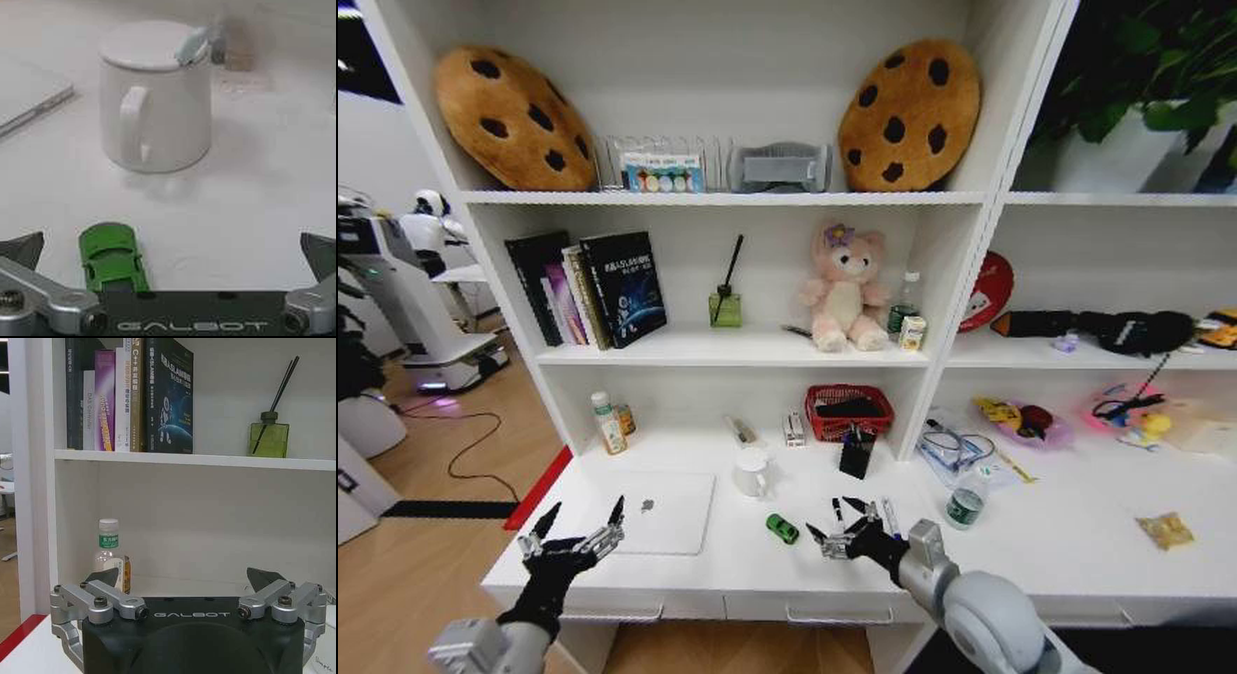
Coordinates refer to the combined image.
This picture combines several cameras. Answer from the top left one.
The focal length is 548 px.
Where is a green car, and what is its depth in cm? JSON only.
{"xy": [113, 258], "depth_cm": 33.0}
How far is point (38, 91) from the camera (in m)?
0.523
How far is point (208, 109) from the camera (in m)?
0.434
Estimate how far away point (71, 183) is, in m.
0.427
